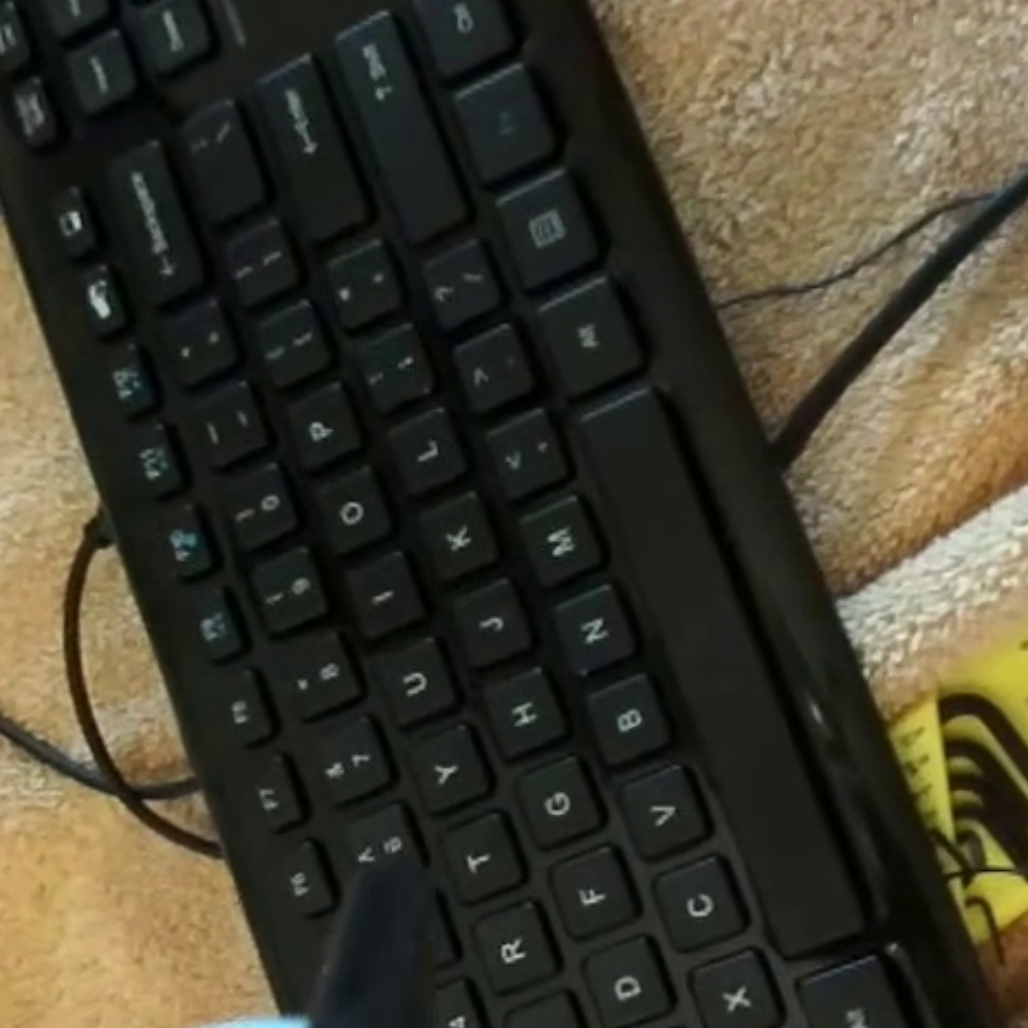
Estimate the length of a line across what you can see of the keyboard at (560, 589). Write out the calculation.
True size ≈ 13.5 cm
Endpoints: (186, 741), (787, 497)
Size in pixels = √((787 - 186)² + (741 - 497)²) = 649 px
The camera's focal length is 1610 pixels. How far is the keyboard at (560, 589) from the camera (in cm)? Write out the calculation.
Distance from the camera = focal length · true size / size in pixels = 1610 · 13.5 / 649 = 33.5 cm
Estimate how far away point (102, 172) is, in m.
0.35
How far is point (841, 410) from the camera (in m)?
0.33
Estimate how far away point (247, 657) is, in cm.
33.9
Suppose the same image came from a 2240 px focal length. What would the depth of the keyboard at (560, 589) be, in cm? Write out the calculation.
Distance from the camera = focal length · true size / size in pixels = 2240 · 13.5 / 649 = 46.6 cm
